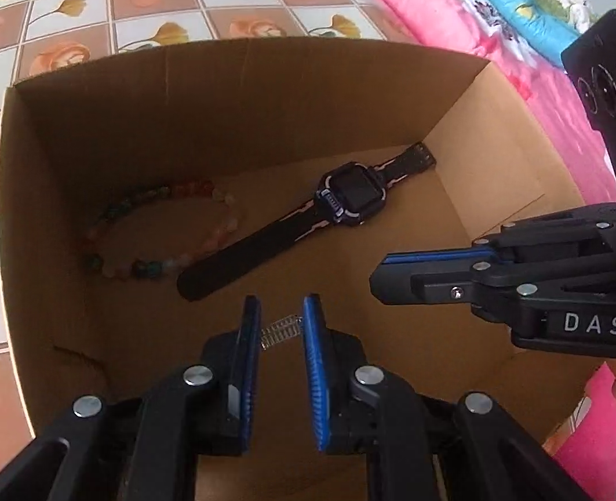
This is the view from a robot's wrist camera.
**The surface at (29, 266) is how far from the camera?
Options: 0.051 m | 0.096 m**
0.096 m

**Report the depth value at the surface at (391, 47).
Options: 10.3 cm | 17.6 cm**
17.6 cm

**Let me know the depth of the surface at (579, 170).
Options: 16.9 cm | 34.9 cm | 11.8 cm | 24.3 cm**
34.9 cm

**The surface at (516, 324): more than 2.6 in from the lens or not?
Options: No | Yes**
Yes

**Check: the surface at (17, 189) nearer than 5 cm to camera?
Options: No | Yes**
No

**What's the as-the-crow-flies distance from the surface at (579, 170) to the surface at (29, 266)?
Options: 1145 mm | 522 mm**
522 mm

